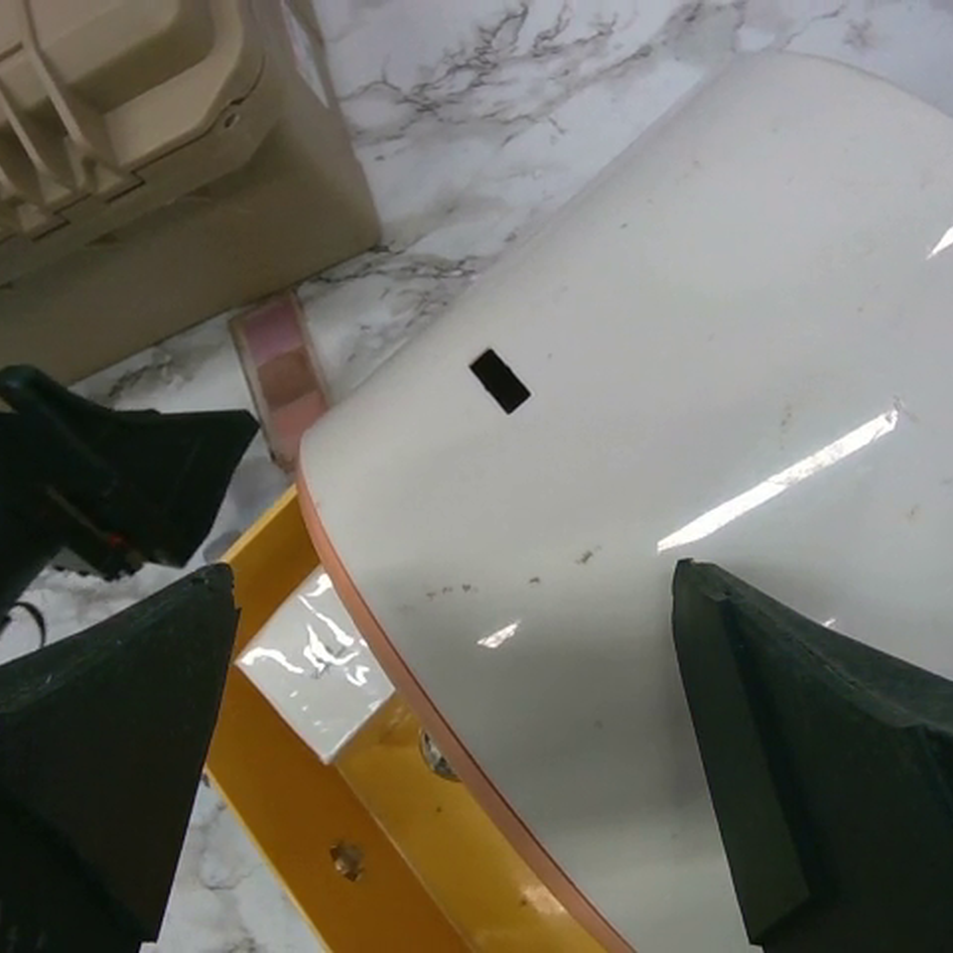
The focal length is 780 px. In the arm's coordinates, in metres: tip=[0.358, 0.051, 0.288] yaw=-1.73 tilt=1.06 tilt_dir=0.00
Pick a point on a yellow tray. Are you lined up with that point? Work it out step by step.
Yellow tray: at (386, 852)
Spot straight below the gripper: (488, 587)
Error right in the picture ≈ -0.088 m
Error up in the picture ≈ -0.100 m
Picture right, in the arm's axes = (cos(yaw), sin(yaw)) = (cos(-1.73), sin(-1.73)) = (-0.159, -0.987)
Picture up, in the arm's axes = (-sin(yaw), cos(yaw)) = (0.987, -0.159)
Move = error right · picture right + error up · picture up = -0.088 · (-0.159, -0.987) + (-0.100) · (0.987, -0.159) = (-0.085, 0.103) m
New position = tip + move = (0.358, 0.051) + (-0.085, 0.103) = (0.273, 0.154) m
Length of the move = √((-0.085)² + 0.103²) = 0.134 m
Lined up (within 0.02 m)? 0.134 ≥ 0.02, so no
